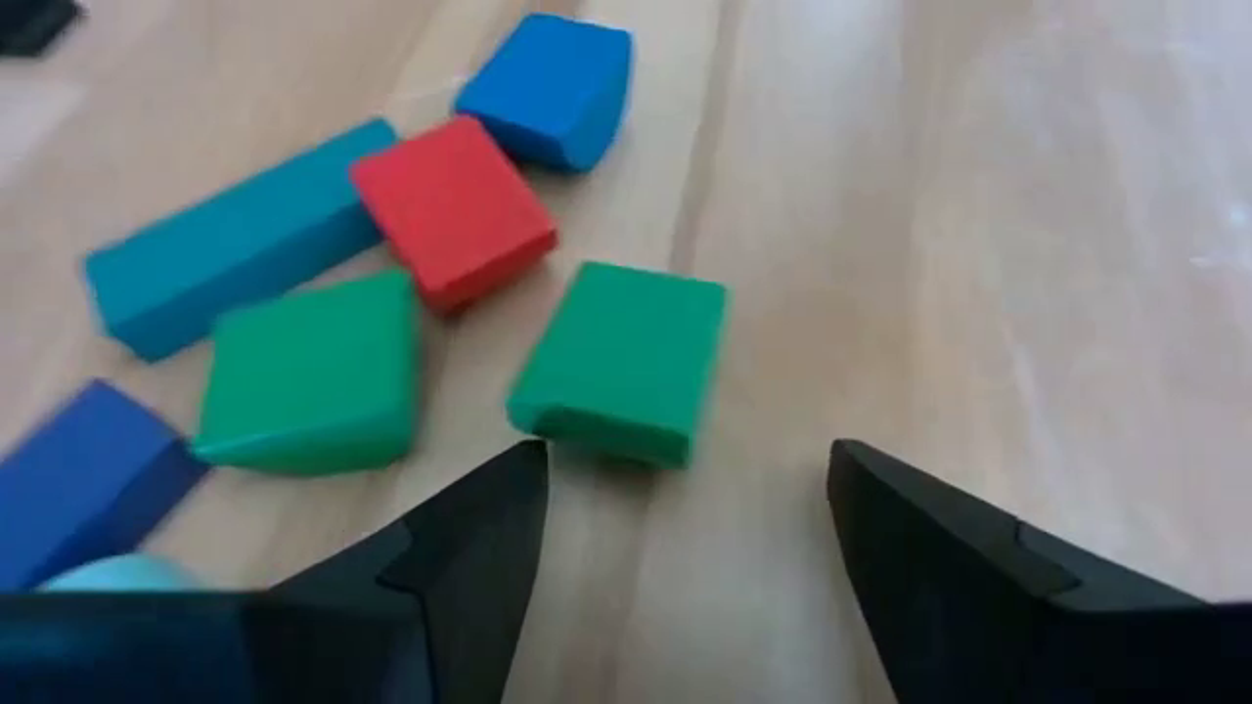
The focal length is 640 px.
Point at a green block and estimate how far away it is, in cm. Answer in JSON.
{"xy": [611, 390], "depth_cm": 10.5}
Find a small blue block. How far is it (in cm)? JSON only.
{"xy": [544, 94], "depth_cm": 14.4}
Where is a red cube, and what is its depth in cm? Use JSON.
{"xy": [462, 218], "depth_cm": 12.8}
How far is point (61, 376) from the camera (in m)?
0.14
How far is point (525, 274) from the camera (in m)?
0.14
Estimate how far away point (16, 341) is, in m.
0.14
